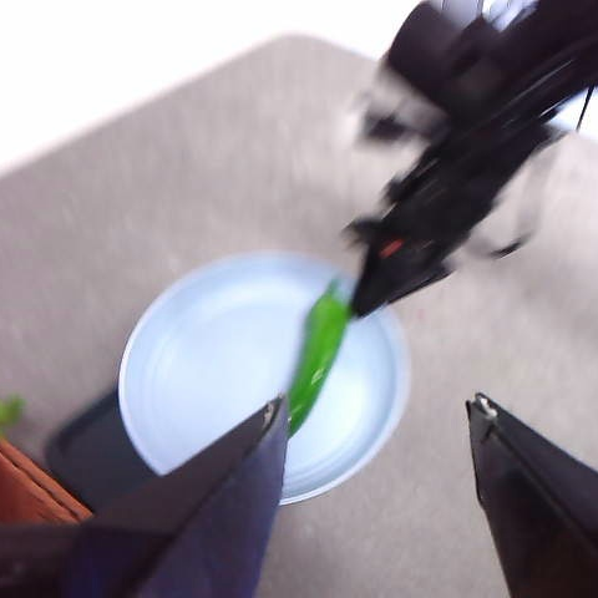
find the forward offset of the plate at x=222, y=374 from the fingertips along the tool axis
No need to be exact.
It's 322 mm.

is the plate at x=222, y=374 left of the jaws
Yep.

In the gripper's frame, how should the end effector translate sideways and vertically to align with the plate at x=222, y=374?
Shift 137 mm to the left and 160 mm down.

